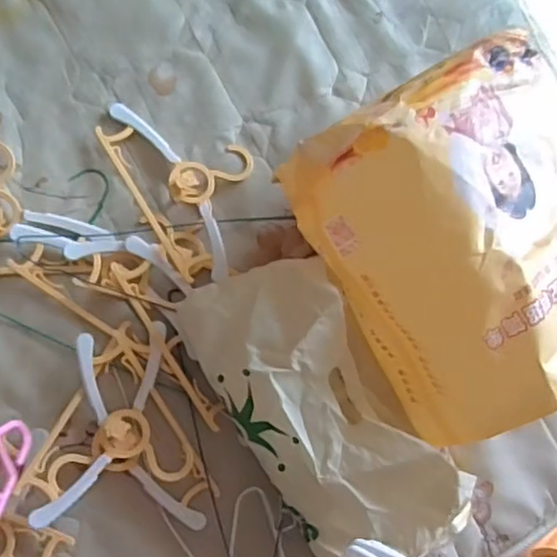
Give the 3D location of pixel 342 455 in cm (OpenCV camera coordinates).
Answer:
(7.1, 20.2, 71.7)

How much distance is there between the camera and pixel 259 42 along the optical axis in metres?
0.914

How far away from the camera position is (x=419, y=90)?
714 millimetres

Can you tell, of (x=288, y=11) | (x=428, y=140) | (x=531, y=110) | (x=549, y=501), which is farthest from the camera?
(x=288, y=11)

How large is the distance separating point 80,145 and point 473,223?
0.494 metres

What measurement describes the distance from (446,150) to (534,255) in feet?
0.487

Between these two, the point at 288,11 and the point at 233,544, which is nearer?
the point at 233,544

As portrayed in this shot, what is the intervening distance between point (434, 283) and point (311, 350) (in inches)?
5.81

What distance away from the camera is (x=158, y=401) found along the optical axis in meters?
0.774

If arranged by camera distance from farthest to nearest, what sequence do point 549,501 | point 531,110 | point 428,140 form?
point 549,501 → point 531,110 → point 428,140

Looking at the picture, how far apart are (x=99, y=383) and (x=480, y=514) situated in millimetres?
506

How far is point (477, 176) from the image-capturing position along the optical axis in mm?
696

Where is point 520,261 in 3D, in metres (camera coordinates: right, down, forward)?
(0.252, -0.014, 0.695)

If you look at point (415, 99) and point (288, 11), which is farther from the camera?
point (288, 11)

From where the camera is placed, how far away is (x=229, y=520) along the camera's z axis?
0.753 m

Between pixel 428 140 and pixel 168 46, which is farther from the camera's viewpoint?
pixel 168 46

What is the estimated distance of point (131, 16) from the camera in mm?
902

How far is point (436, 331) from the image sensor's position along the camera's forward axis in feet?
2.312

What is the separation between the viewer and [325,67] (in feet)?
3.000

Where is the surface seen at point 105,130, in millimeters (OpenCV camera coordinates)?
(-218, -181, 859)

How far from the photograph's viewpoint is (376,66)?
93.0 cm

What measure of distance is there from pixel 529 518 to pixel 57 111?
0.797 meters

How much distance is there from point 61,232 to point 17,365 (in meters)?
0.170
